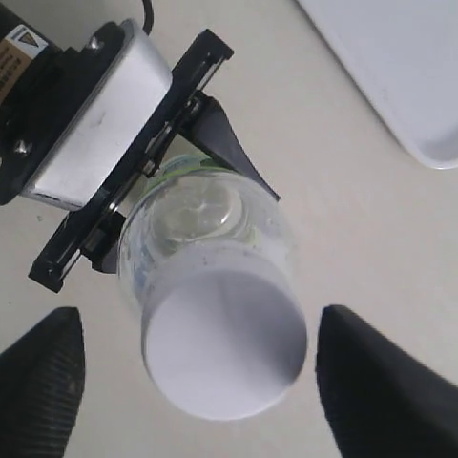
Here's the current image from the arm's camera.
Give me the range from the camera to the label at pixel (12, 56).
22.9 cm
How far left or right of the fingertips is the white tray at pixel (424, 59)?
right by 17.2 cm
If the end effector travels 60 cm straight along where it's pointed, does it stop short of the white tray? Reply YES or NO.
NO
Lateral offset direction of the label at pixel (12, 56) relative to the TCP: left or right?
left
